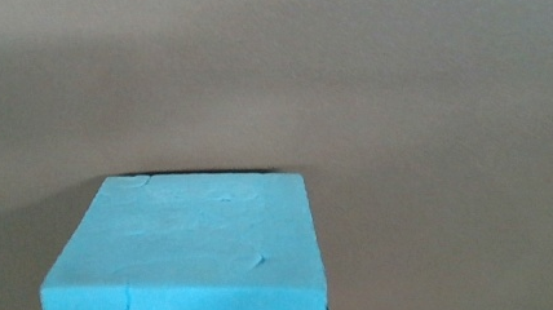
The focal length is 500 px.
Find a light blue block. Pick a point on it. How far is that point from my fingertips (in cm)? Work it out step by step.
Where the fingertips would meet: pixel (202, 299), depth: about 16.4 cm
Light blue block: pixel (185, 292), depth: about 10.4 cm
Ahead = object depth - fingertip depth = 10.4 - 16.4 = -6.0 cm
Right of the fingertips: about 0.0 cm
Down from the fingertips: about -2.3 cm
Total distance = sqrt(ahead^2 + right^2 + down^2) = sqrt((-6.0)^2 + 0.0^2 + (-2.3)^2) = 6.4 cm
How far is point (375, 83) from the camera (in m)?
0.16
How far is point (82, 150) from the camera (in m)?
0.16
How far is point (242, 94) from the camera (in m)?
0.16
